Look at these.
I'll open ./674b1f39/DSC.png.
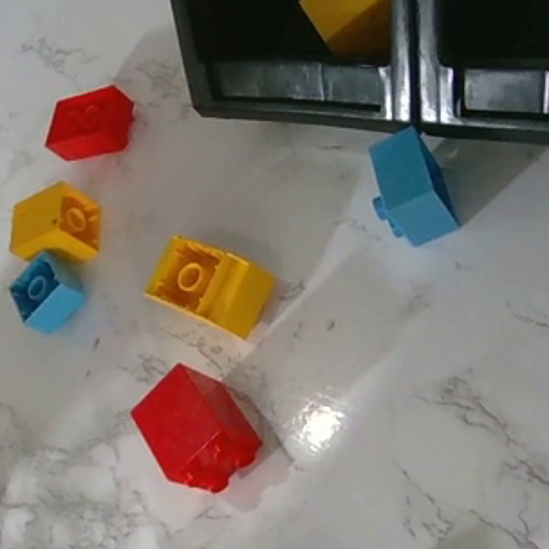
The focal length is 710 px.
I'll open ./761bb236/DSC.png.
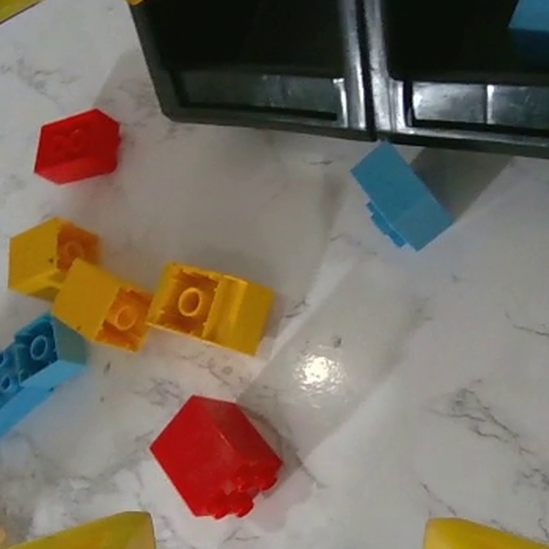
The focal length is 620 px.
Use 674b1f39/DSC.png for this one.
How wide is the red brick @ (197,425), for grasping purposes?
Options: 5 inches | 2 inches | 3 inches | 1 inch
2 inches
